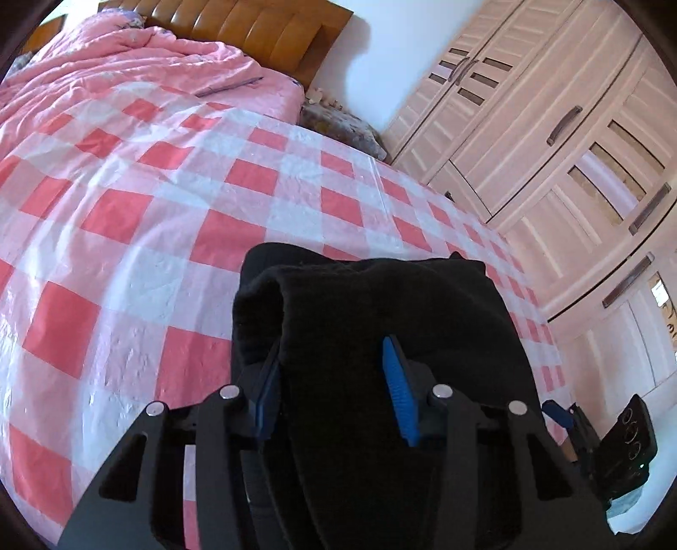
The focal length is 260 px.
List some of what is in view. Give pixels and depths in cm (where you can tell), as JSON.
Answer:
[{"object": "pink-and-white checked sheet", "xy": [148, 212], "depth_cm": 17.1}, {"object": "pants", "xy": [381, 305]}]

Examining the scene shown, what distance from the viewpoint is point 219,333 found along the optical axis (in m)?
0.15

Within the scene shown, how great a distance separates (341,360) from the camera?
108 millimetres

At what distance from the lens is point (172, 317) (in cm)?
14.4

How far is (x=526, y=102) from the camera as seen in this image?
23.34 inches

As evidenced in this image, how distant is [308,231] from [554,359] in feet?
1.91

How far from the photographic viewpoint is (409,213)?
1.273 feet

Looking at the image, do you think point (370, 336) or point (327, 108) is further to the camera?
point (327, 108)

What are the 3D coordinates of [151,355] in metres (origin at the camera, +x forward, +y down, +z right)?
(0.123, 0.047, -0.113)

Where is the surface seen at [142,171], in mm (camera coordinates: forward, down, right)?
(191, -107, -196)

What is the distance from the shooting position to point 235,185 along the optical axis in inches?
9.44

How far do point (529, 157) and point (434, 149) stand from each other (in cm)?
52.8

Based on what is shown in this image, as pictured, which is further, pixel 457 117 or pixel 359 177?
pixel 457 117

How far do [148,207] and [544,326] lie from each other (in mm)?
743

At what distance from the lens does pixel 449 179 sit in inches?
37.14

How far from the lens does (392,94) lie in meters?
1.34

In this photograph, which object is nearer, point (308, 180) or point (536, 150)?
point (308, 180)

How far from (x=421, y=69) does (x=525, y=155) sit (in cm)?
107.2
